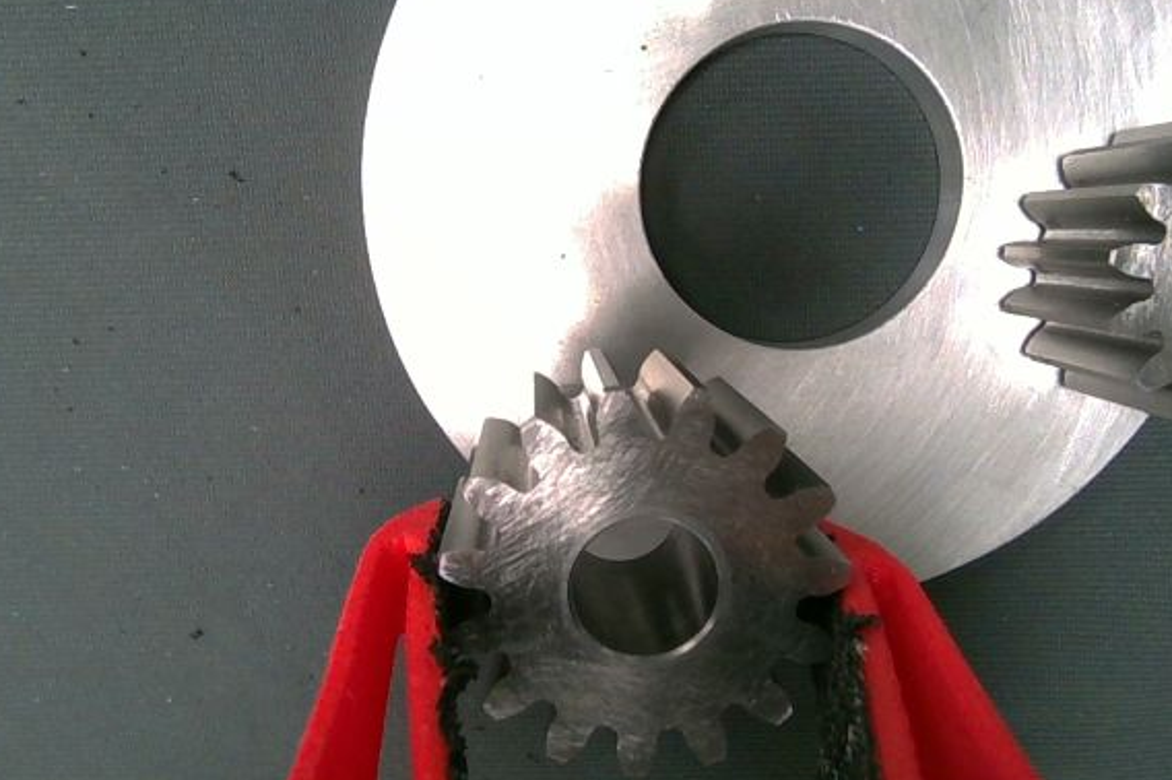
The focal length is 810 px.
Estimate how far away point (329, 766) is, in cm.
6.5
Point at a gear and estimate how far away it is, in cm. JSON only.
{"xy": [1109, 294], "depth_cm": 10.4}
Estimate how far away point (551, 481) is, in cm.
7.8
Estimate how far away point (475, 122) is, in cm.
12.1
